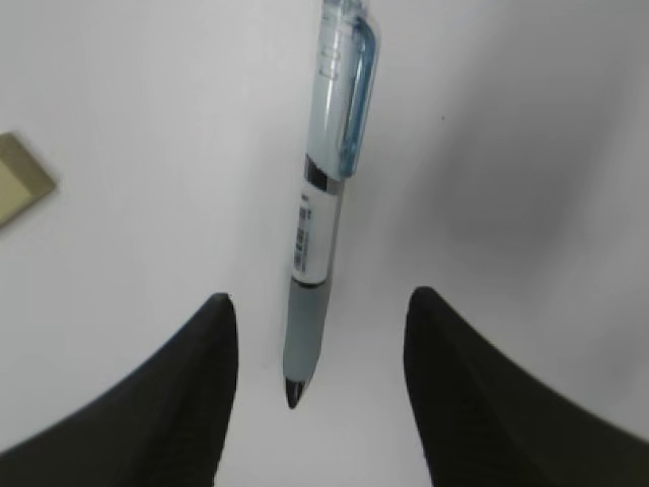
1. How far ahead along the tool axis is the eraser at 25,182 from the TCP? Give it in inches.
1.8 in.
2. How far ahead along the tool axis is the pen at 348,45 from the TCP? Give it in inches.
1.6 in.
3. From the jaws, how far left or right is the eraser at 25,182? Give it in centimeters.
8.9 cm left.
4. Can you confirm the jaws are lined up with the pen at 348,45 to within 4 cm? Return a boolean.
False
